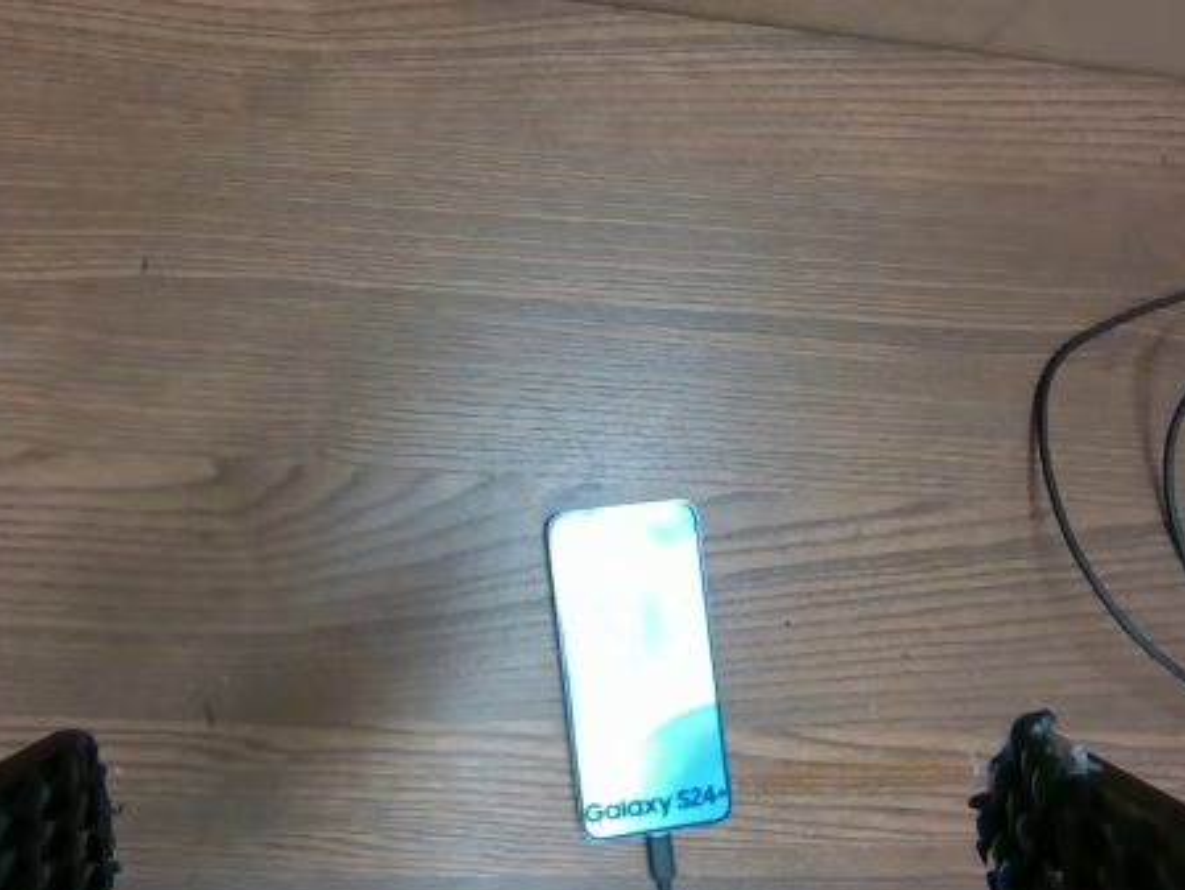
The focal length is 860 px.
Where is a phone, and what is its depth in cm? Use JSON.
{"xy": [629, 563], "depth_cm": 42.1}
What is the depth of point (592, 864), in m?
0.415
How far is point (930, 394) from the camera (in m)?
0.460
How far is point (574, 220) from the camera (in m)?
0.442
